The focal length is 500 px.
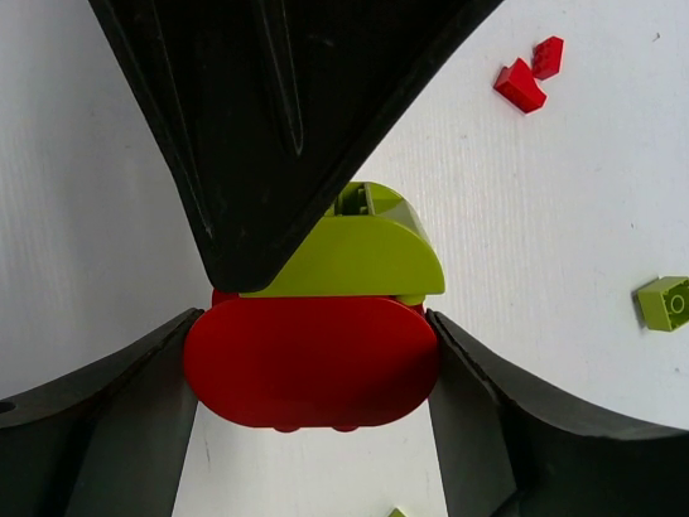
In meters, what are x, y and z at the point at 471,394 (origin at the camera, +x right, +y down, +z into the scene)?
(0.025, 0.027, 0.097)

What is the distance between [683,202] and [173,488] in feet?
1.422

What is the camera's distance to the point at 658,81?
1.286 feet

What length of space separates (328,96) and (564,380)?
0.334 m

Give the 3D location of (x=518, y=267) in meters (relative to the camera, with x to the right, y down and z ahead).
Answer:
(0.119, 0.007, 0.342)

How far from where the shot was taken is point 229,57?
3.24 inches

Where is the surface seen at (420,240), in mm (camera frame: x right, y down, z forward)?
(17, -4, 109)

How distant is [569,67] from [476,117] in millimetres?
92

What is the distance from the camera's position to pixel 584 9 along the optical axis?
14.48 inches

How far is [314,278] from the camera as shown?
0.112 metres

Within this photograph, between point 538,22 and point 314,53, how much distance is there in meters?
0.335

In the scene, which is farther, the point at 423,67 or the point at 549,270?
the point at 549,270

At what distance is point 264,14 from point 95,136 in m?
0.214

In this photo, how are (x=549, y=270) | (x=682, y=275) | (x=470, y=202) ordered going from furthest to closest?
1. (x=682, y=275)
2. (x=549, y=270)
3. (x=470, y=202)

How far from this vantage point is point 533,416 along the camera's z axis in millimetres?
74

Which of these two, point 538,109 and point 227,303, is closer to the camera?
point 227,303

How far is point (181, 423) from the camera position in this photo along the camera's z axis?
4.83 inches

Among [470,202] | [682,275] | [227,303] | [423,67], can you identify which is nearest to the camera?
[423,67]

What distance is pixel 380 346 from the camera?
0.390 ft

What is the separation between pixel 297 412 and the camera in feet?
0.413

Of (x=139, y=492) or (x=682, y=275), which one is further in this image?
(x=682, y=275)

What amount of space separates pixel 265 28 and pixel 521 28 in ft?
1.077

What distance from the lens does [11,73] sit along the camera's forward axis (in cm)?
24.1
